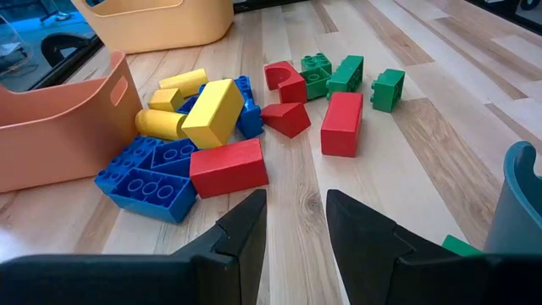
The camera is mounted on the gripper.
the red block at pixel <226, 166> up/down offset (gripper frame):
Down 2.8cm
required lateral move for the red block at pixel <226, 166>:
Left
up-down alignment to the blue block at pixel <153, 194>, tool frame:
Down 5.1cm
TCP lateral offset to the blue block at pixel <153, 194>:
Left 10.8cm
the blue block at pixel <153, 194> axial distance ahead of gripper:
10.1cm
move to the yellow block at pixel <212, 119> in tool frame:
Left 6.1cm; up 0.6cm; forward 12.7cm
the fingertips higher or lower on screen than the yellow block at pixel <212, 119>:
Lower
